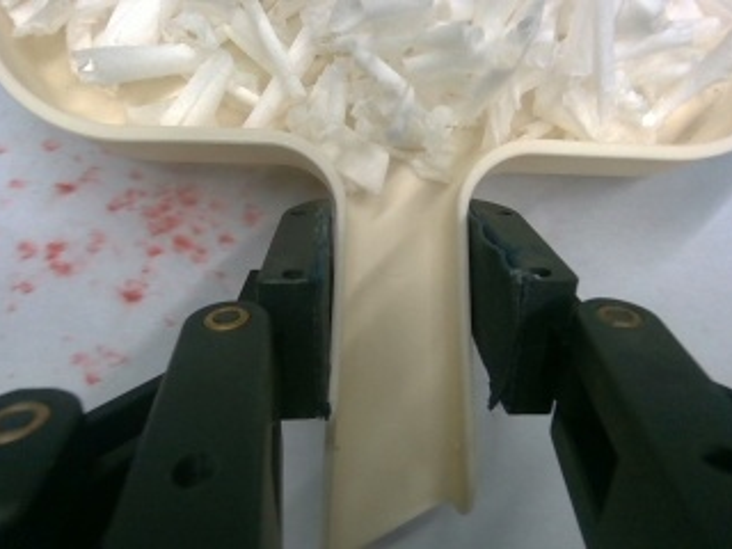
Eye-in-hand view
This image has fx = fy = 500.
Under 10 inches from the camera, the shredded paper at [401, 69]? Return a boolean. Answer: true
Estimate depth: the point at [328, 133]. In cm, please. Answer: ~10.0 centimeters
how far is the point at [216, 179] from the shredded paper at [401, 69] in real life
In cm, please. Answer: ~5.2 centimeters
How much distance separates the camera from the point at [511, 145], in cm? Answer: ~9.4 centimeters
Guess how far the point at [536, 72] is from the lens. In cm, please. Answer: ~10.1 centimeters
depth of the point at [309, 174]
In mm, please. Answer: ~114 millimeters
